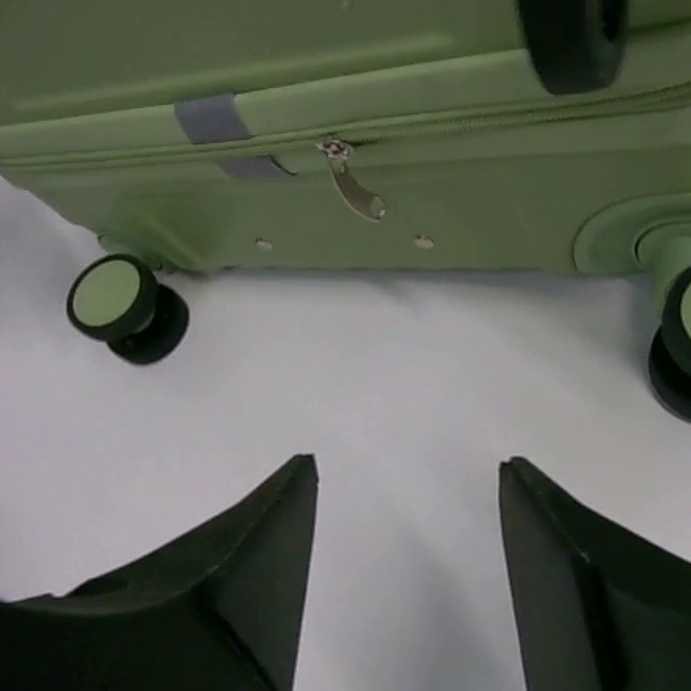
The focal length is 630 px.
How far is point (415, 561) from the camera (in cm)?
27.3
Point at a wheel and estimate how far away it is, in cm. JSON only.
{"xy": [118, 305], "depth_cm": 35.5}
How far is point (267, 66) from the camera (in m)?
0.21
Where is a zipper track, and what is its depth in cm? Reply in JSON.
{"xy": [391, 129], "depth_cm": 21.6}
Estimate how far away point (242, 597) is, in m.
0.09
